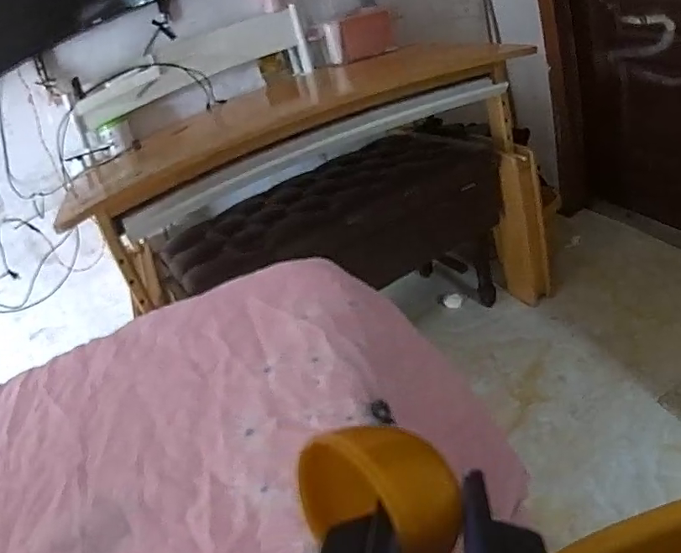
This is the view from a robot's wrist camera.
> What is the distance between the camera and the wooden desk seen at (295, 113) (centimetres)? Reply in plain English.
It's about 102.2 centimeters away.
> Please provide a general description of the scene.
The photo shows a room with a pink cloth-covered surface in the foreground and a rounded yellow-orange object near the gripper. Behind it stands a wooden desk with a dark tufted seat tucked beneath it and loose cables at its left side. The floor is pale and stained, and a dark door is visible at the right.
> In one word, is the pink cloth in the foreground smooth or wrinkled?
Wrinkled
> is the surface at (667, 175) further away than 96 centimeters from cam
Return a boolean.
true
> Find which of the small orange cup seen at (379, 482) and the dark door seen at (657, 46) lies farther from the camera. Reply in plain English.
It would be the dark door.
> Estimate the camera's range to the surface at (503, 463). Give it in centimetres. Reply in plain English.
It's 40.4 centimeters away.
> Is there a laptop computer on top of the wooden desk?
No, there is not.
